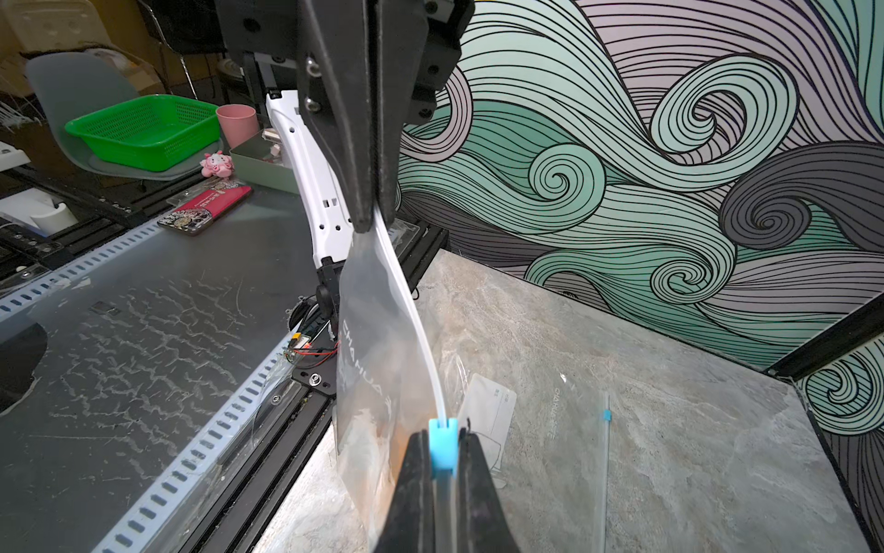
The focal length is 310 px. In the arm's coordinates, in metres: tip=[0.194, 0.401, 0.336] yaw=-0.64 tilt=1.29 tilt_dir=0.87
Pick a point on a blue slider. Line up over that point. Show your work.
Blue slider: pixel (442, 445)
Where the gripper would land: (452, 451)
Gap right in the picture ≈ -0.004 m
Gap up in the picture ≈ -0.001 m
Picture right, in the arm's axes = (cos(yaw), sin(yaw)) = (cos(-0.64), sin(-0.64)) = (0.802, -0.597)
Picture up, in the arm's axes = (-sin(yaw), cos(yaw)) = (0.597, 0.802)
Move = gap right × picture right + gap up × picture up = -0.004 × (0.802, -0.597) + (-0.001) × (0.597, 0.802) = (-0.004, 0.002) m
New position = tip + move = (0.194, 0.401) + (-0.004, 0.002) = (0.190, 0.403) m
Length of the move = √((-0.004)² + 0.002²) = 0.004 m
Lined up before the move (within 0.02 m)? 0.004 < 0.02, so yes
